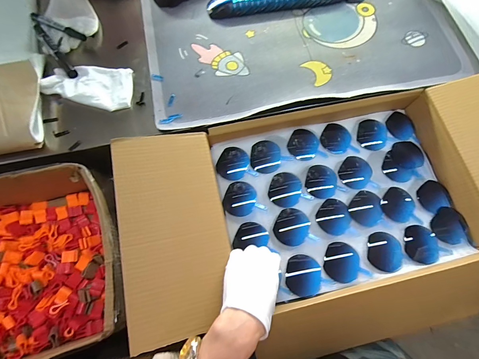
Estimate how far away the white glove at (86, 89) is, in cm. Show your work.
Edges: (39, 84), (133, 91)
Actual size ≈ 16.8 cm
Apparent size = sqrt((133 - 39)^2 + (91 - 84)^2) = 94 px
Focal length ≈ 260 px
Distance = focal length * actual size / apparent size = 260 * 16.8 / 94 = 46.5 cm
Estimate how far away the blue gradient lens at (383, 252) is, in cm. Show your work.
Edges: (385, 232), (385, 272)
Actual size ≈ 6.7 cm
Apparent size = 272 - 232 = 40 px
Distance = focal length * actual size / apparent size = 260 * 6.7 / 40 = 43.5 cm
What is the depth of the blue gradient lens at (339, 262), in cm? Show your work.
Edges: (342, 242), (342, 283)
Actual size ≈ 6.9 cm
Apparent size = 283 - 242 = 41 px
Distance = focal length * actual size / apparent size = 260 * 6.9 / 41 = 43.8 cm
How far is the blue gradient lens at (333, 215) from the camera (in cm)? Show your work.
Edges: (333, 199), (333, 235)
Actual size ≈ 6.4 cm
Apparent size = 235 - 199 = 36 px
Distance = focal length * actual size / apparent size = 260 * 6.4 / 36 = 46.2 cm
